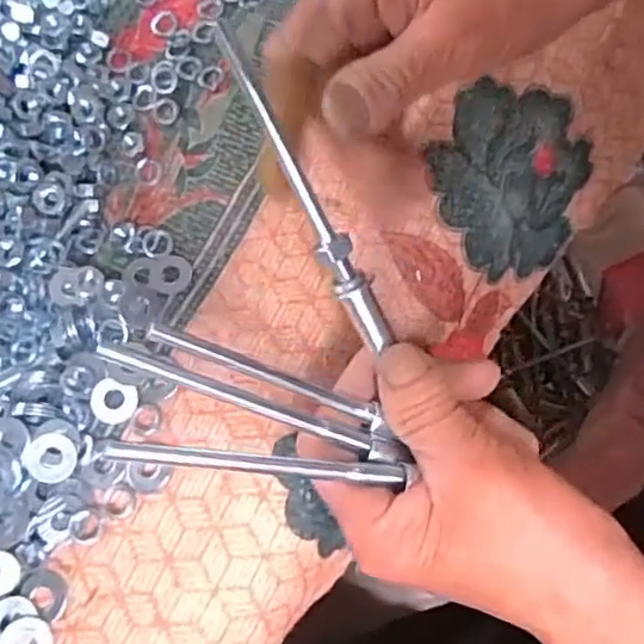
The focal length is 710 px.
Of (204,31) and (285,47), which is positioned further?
(204,31)

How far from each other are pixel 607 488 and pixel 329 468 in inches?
10.72

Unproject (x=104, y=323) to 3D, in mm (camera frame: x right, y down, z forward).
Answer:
(-92, 0, 298)

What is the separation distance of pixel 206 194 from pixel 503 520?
0.188m

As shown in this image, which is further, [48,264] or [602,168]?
[602,168]

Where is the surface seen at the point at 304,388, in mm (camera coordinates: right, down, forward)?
(-6, 22, 244)

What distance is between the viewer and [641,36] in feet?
1.126

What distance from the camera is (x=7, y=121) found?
30.9cm

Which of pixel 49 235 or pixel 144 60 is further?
pixel 144 60

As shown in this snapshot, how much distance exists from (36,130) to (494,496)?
247 mm

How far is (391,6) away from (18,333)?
19.7cm

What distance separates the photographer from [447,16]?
0.225 m

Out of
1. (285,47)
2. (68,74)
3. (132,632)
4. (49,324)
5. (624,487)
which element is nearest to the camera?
(285,47)

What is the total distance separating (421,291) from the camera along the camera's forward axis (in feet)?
0.993

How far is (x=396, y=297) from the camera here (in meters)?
0.299

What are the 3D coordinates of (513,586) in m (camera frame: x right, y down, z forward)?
(0.059, 0.080, 0.226)

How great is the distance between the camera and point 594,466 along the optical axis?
1.486ft

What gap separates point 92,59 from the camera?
1.123 feet

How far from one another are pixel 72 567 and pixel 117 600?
2.3 centimetres

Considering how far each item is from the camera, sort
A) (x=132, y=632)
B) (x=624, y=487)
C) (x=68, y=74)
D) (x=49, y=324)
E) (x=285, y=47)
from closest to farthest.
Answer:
1. (x=285, y=47)
2. (x=132, y=632)
3. (x=49, y=324)
4. (x=68, y=74)
5. (x=624, y=487)

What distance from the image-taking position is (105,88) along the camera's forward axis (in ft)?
1.105

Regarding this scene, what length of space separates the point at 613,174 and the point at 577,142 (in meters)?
0.033

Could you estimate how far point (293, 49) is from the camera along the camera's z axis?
0.238 m
